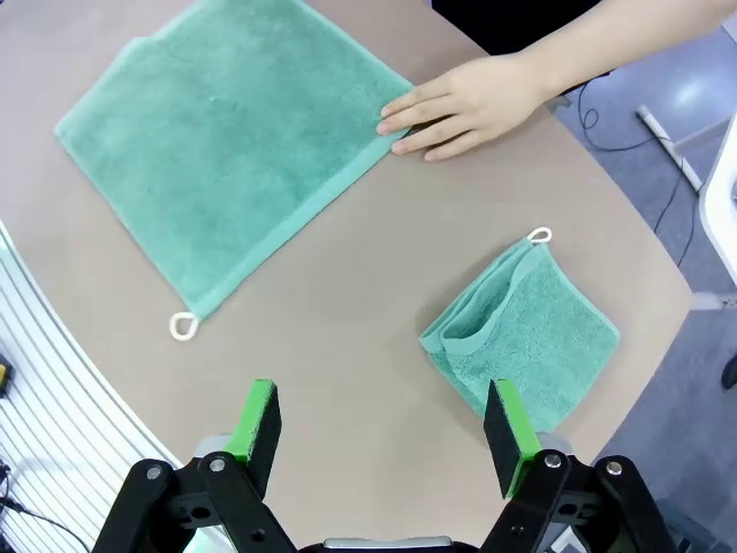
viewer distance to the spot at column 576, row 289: 16.8in
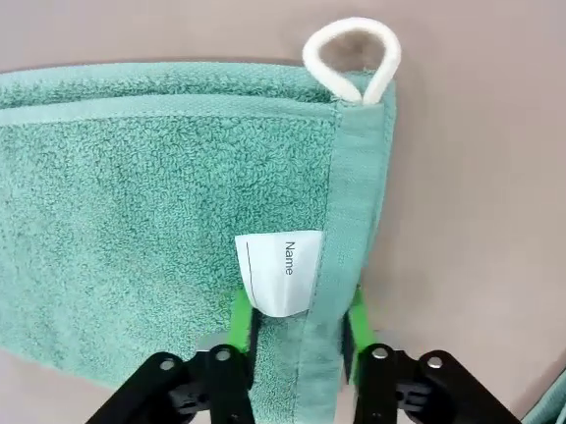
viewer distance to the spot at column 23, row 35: 4.6in
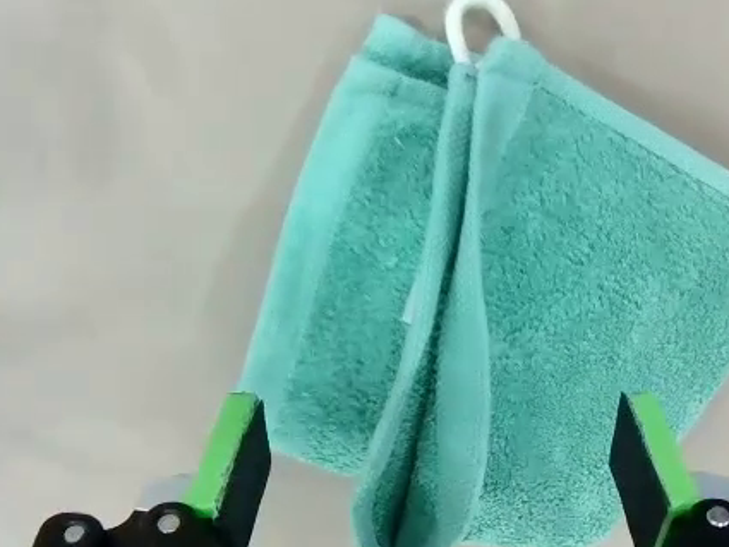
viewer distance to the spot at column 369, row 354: 9.4in
